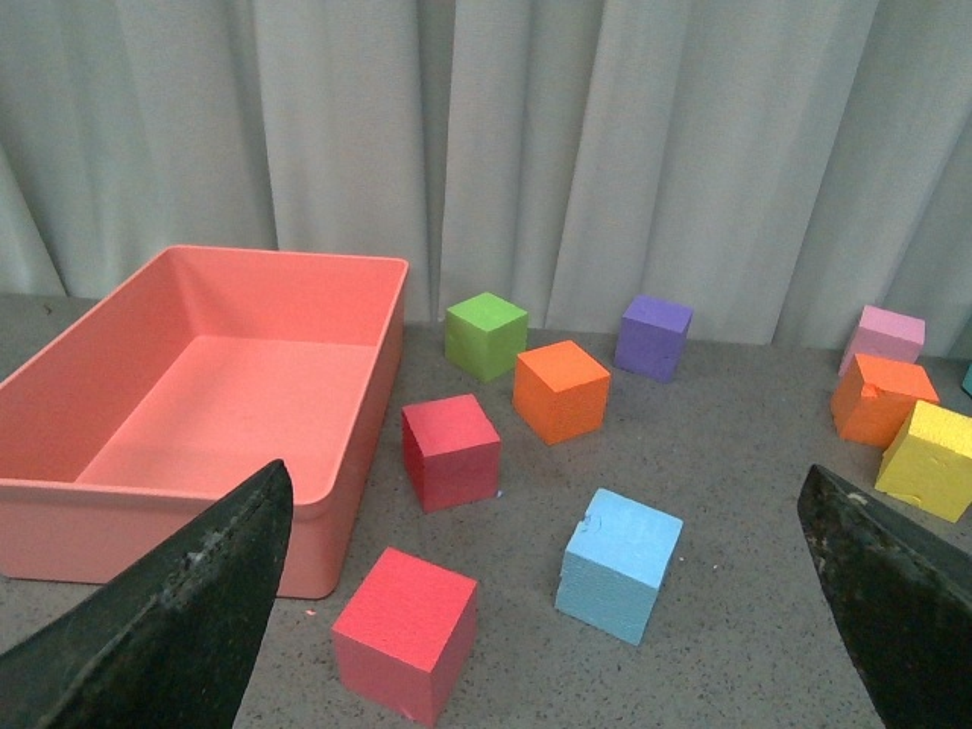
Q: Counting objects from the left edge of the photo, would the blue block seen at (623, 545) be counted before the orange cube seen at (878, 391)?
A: Yes.
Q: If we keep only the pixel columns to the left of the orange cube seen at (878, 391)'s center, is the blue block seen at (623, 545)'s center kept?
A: Yes.
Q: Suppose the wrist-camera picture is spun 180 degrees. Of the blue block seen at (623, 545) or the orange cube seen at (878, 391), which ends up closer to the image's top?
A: The blue block.
